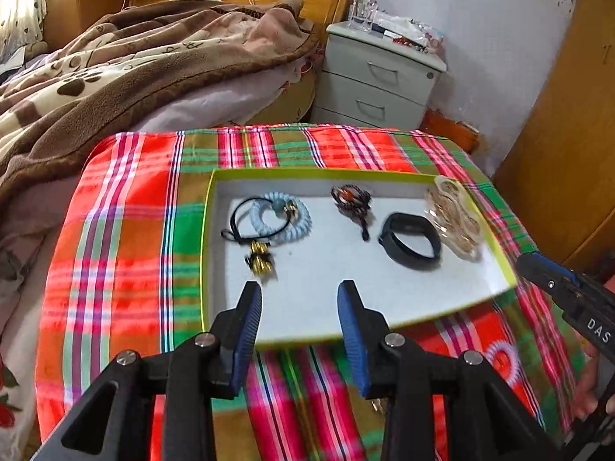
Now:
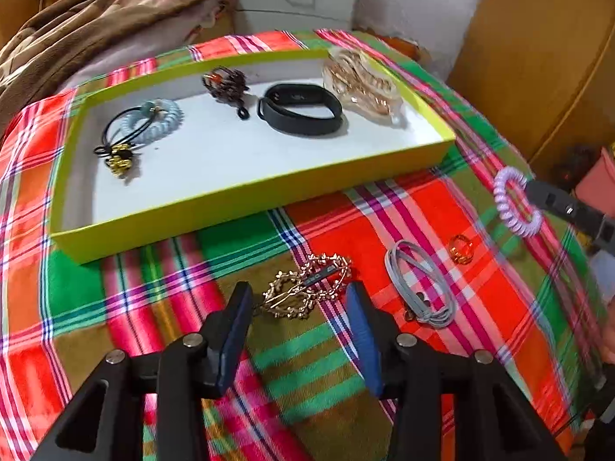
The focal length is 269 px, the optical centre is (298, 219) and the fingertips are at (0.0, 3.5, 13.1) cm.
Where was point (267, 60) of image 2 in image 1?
[385, 180]
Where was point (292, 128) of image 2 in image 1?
[403, 260]
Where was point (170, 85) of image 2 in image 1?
[298, 183]
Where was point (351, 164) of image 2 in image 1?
[446, 311]
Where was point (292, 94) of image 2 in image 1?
[405, 224]
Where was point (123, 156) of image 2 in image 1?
[263, 257]
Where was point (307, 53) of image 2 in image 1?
[416, 177]
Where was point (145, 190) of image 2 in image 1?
[286, 302]
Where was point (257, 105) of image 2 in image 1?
[379, 232]
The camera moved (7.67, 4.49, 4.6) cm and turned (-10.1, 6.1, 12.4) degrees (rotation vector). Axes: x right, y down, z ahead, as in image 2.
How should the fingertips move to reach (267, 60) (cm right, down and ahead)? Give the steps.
Same point in image 1: (385, 180)
Lens distortion: too large to triangulate
Depth by eye ≈ 22.2 cm
Right of the camera ≈ -2.9 cm
Down from the camera ≈ -15.0 cm
Offset = (right, down, depth) - fingertips = (-2.9, -15.0, 22.2) - (0.0, 3.5, 13.1) = (-2.9, -18.5, 9.1) cm
Between the fingers? no
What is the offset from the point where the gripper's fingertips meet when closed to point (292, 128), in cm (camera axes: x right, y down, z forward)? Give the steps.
Same point in image 1: (403, 260)
Lens distortion: too large to triangulate
Depth by eye ≈ 19.1 cm
Right of the camera ≈ -0.5 cm
Down from the camera ≈ -6.7 cm
Offset = (right, down, depth) - fingertips = (-0.5, -6.7, 19.1) - (0.0, 3.5, 13.1) = (-0.5, -10.2, 6.0) cm
Between the fingers? no
